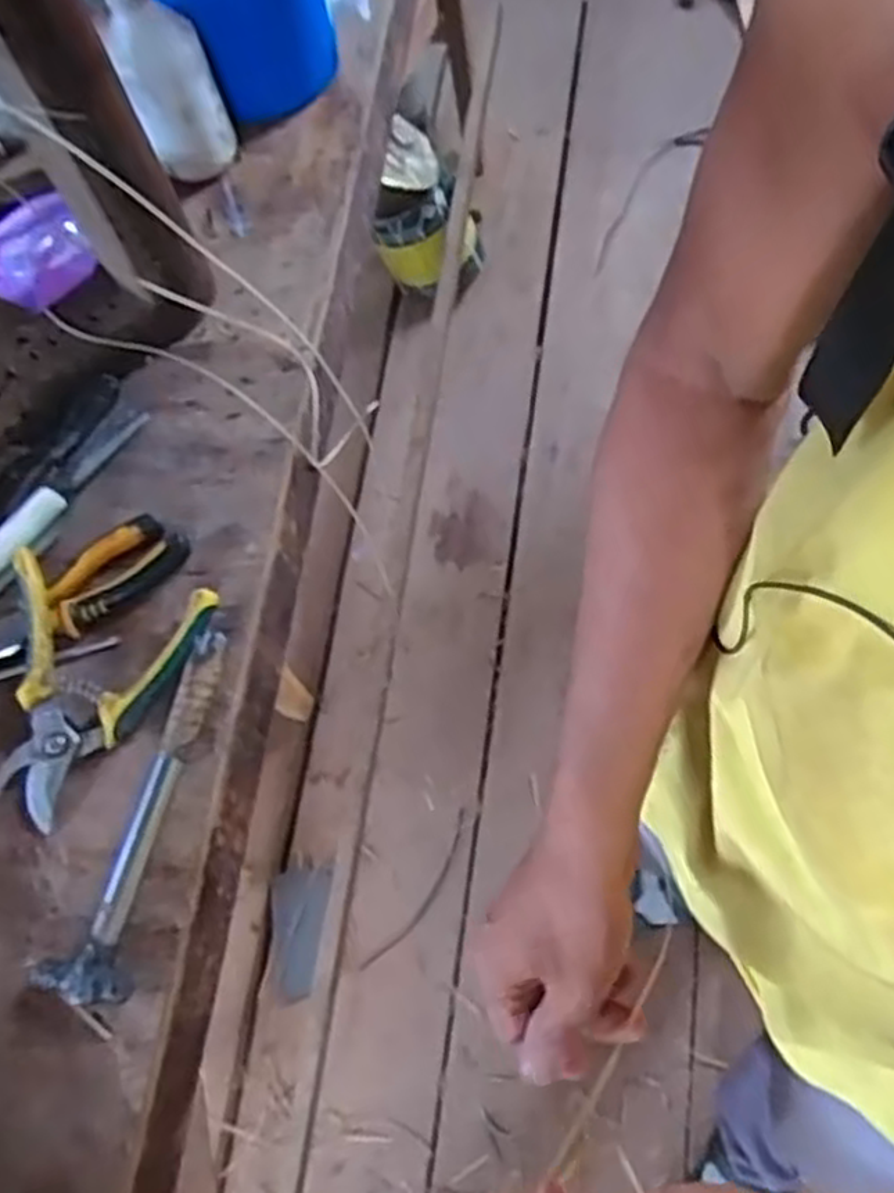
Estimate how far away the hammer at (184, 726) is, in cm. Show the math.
Opposite edges: (227, 638), (48, 992)
True span across the view ~ 25.7 cm
Span in pixels = sqrt((227 - 48)**2 + (992 - 638)**2) = 397 px
Focal length ~ 960 px
Distance from the camera = focal length * true span / span in pixels = 960 * 25.7 / 397 = 62.1 cm
